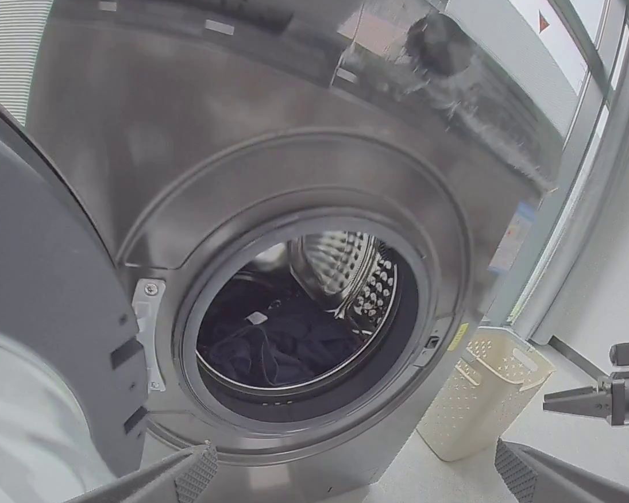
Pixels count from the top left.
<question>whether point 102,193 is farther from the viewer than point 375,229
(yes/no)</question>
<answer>no</answer>
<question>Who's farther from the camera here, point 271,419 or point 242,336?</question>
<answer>point 242,336</answer>
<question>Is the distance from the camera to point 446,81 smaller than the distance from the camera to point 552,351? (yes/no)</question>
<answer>yes</answer>
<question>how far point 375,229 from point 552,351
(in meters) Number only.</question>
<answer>2.458</answer>
